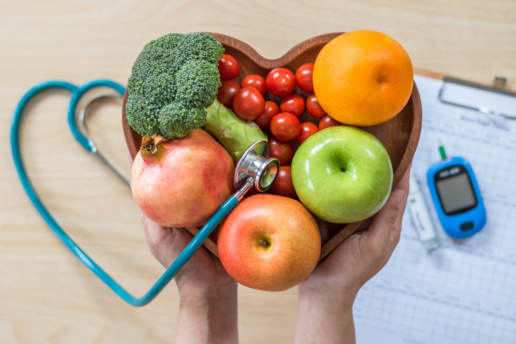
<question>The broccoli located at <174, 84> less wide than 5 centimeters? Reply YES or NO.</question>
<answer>NO.</answer>
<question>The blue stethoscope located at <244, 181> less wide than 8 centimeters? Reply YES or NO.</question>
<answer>NO.</answer>
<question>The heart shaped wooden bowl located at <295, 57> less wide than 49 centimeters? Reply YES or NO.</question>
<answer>YES.</answer>
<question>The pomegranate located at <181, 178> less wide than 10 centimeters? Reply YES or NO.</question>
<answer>YES.</answer>
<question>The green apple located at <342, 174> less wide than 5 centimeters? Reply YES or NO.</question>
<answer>NO.</answer>
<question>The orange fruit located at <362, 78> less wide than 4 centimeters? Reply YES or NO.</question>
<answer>NO.</answer>
